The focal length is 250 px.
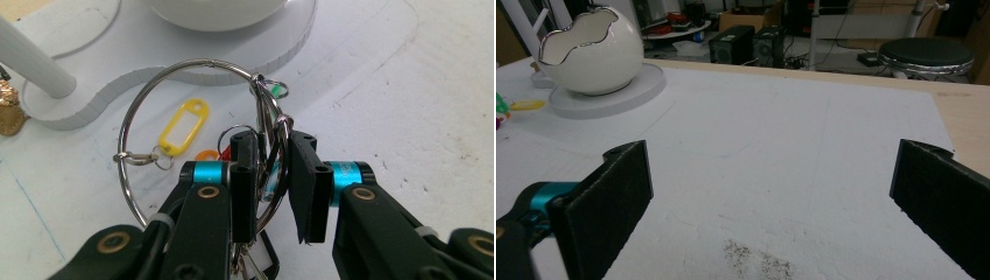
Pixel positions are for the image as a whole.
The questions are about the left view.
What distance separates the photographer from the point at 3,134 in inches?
7.17

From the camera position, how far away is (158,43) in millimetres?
197

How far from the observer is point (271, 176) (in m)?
0.11

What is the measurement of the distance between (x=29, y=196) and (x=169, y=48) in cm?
14.3

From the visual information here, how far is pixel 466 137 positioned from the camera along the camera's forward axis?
187 millimetres

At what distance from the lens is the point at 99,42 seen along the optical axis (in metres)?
0.20

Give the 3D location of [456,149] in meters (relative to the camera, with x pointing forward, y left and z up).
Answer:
(0.183, -0.153, -0.007)

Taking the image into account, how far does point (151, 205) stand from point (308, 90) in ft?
0.47

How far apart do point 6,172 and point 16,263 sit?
0.208ft

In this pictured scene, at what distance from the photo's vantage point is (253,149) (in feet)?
0.31

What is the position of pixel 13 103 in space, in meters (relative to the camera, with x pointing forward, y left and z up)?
(0.182, 0.170, 0.027)

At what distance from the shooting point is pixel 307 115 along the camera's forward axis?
0.19m

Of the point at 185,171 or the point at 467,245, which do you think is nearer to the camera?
the point at 467,245

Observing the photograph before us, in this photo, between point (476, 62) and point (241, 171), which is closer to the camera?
point (241, 171)

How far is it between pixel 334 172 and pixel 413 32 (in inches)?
8.19

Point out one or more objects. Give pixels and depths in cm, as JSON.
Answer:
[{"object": "yellow tag", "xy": [183, 125], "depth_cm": 18.9}]

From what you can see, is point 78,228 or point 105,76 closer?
point 78,228

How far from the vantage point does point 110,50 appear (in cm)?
19.5
